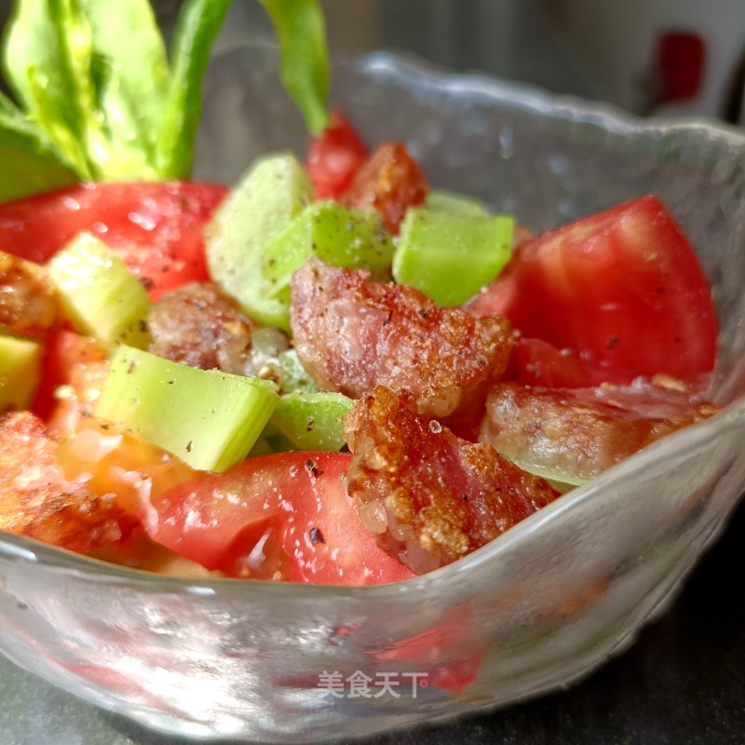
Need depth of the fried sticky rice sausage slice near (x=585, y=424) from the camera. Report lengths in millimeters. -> Approximately 179 mm.
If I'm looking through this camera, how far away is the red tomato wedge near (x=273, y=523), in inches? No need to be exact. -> Approximately 7 in.
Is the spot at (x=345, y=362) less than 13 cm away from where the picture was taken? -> No.
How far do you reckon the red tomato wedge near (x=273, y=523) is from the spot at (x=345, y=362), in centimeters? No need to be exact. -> Approximately 3 cm.
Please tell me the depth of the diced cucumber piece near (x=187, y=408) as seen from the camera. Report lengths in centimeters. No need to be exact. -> Approximately 18 cm.
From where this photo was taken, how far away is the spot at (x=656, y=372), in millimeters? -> Approximately 209 mm.
